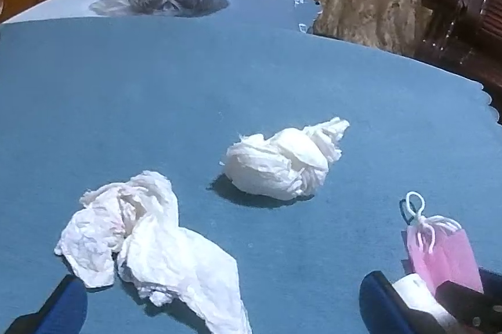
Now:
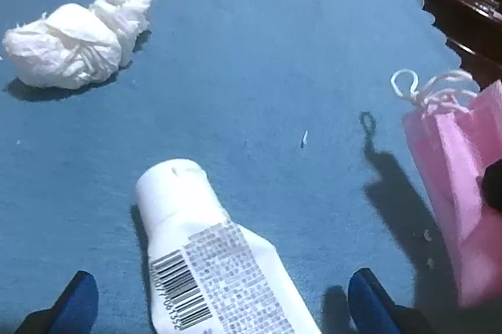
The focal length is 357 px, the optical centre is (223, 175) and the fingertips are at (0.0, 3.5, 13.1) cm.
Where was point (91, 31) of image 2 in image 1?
[314, 157]
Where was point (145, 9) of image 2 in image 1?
[340, 138]
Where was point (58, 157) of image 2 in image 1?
[292, 261]
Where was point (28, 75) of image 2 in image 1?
[251, 184]
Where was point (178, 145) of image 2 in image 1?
[377, 255]
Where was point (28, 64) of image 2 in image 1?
[261, 177]
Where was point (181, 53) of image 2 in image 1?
[355, 173]
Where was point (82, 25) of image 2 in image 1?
[307, 151]
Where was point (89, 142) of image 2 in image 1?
[313, 249]
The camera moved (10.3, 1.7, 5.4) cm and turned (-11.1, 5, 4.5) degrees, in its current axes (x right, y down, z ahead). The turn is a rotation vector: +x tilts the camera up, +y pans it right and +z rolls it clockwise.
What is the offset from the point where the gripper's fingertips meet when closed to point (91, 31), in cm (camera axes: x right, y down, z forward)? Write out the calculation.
Same point in image 1: (314, 157)
Lens distortion: too large to triangulate
Estimated depth ~ 16.7 cm
Right of the camera ~ -7.0 cm
Down from the camera ~ -7.6 cm
Offset = (right, down, depth) - fingertips = (-7.0, -7.6, 16.7) - (0.0, 3.5, 13.1) = (-7.0, -11.1, 3.6) cm
Between the fingers? no
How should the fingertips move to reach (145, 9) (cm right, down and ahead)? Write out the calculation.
Same point in image 1: (340, 138)
Lens distortion: too large to triangulate
Estimated depth ~ 19.0 cm
Right of the camera ~ -4.6 cm
Down from the camera ~ -9.8 cm
Offset = (right, down, depth) - fingertips = (-4.6, -9.8, 19.0) - (0.0, 3.5, 13.1) = (-4.6, -13.3, 5.9) cm
Between the fingers? no
